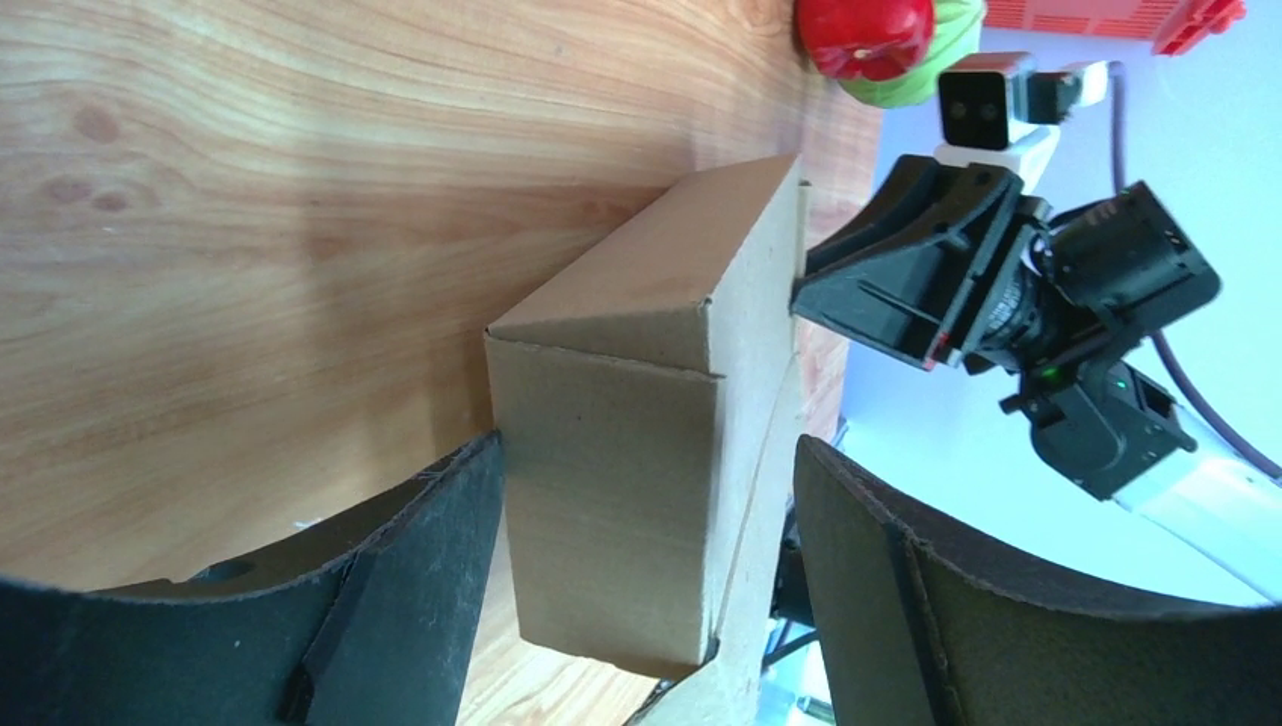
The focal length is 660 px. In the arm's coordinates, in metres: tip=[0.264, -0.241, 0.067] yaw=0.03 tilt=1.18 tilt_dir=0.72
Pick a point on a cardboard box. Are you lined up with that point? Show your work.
Cardboard box: pixel (643, 354)
Spot straight below the gripper: (646, 445)
Gap right in the image: about -0.008 m
Gap up in the image: about 0.023 m
Image right, in the arm's axes = (cos(yaw), sin(yaw)) = (cos(0.03), sin(0.03)) = (1.000, 0.030)
Image up, in the arm's axes = (-sin(yaw), cos(yaw)) = (-0.030, 1.000)
Move = gap right * image right + gap up * image up = -0.008 * (1.000, 0.030) + 0.023 * (-0.030, 1.000) = (-0.009, 0.023) m
New position = tip + move = (0.264, -0.241) + (-0.009, 0.023) = (0.255, -0.218) m
Length of the move = sqrt((-0.009)^2 + 0.023^2) = 0.025 m
Lined up (within 0.02 m)? 0.025 >= 0.02, so no
